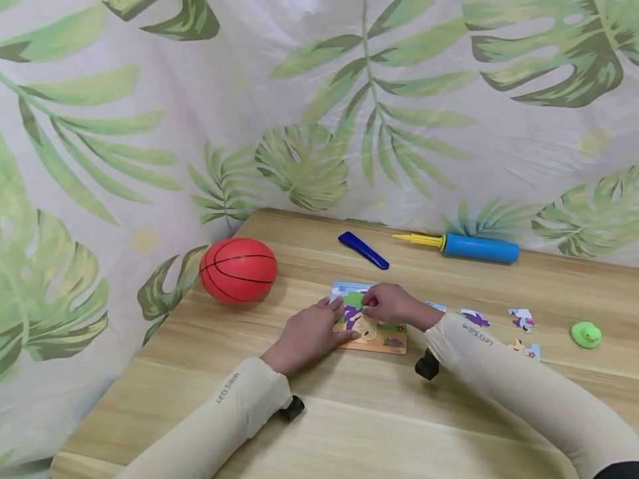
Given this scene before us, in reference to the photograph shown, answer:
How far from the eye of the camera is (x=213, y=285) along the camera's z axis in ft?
1.839

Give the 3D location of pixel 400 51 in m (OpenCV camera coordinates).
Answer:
(0.120, -0.310, 0.467)

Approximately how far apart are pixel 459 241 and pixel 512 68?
366 millimetres

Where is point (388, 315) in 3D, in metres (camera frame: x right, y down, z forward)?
(0.106, 0.131, 0.488)

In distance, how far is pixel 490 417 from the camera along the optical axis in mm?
435

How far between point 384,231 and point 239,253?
34.5cm

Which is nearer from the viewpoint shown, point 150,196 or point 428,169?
point 150,196

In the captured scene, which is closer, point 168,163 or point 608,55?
point 608,55

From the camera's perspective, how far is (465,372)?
39.0 cm

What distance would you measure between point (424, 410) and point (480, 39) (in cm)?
60.6

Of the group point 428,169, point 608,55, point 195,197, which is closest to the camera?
point 608,55

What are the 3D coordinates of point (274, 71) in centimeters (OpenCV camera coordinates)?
(-6.4, -27.7, 49.7)

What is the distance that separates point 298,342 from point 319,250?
0.939ft

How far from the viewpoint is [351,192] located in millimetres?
713

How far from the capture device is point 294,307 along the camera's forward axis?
0.620m

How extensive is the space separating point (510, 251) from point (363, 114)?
43.8 cm

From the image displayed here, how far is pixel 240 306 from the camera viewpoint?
2.062ft

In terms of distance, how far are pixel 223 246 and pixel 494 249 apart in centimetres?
53.6

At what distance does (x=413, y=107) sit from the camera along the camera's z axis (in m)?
0.524

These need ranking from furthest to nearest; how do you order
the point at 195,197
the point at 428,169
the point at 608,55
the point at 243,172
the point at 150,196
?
the point at 243,172 → the point at 195,197 → the point at 428,169 → the point at 150,196 → the point at 608,55

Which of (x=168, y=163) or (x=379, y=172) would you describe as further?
(x=379, y=172)

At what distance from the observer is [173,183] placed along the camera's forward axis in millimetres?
595

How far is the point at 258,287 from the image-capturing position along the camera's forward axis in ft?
1.925
